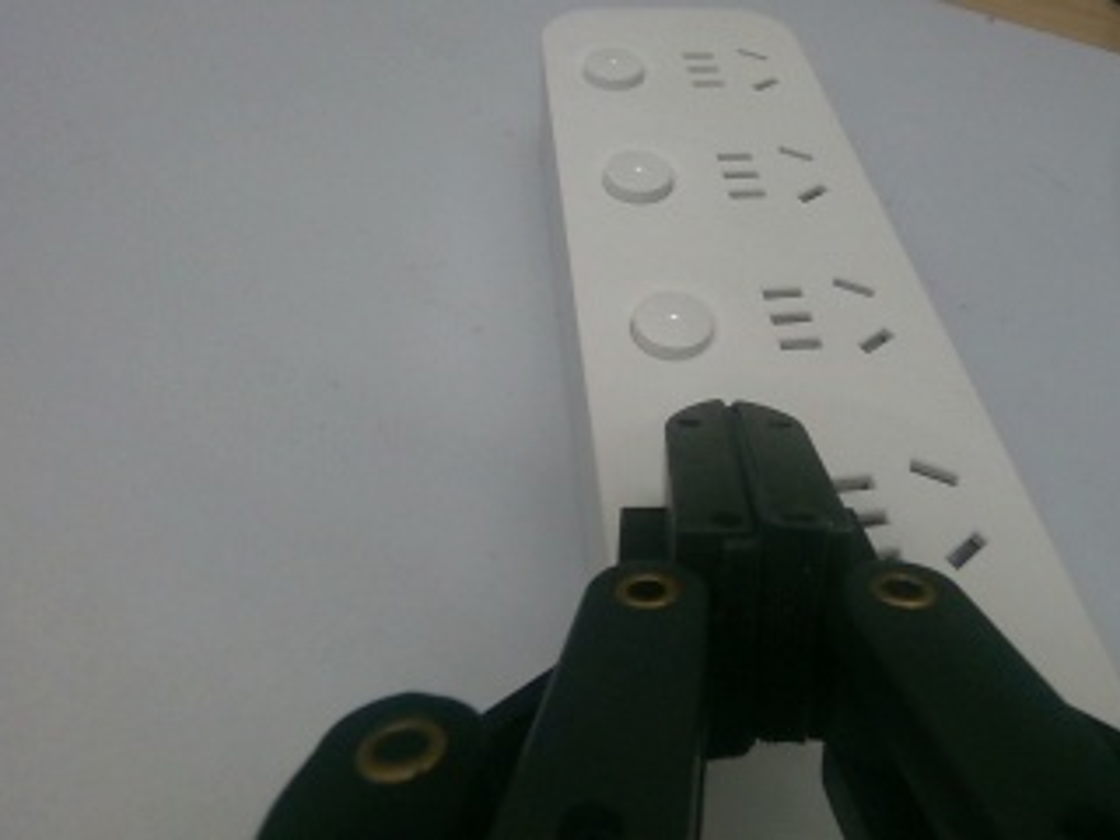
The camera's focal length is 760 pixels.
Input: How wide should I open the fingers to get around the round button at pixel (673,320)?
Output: 0.6 inches
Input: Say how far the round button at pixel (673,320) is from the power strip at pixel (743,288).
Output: 0.7 inches
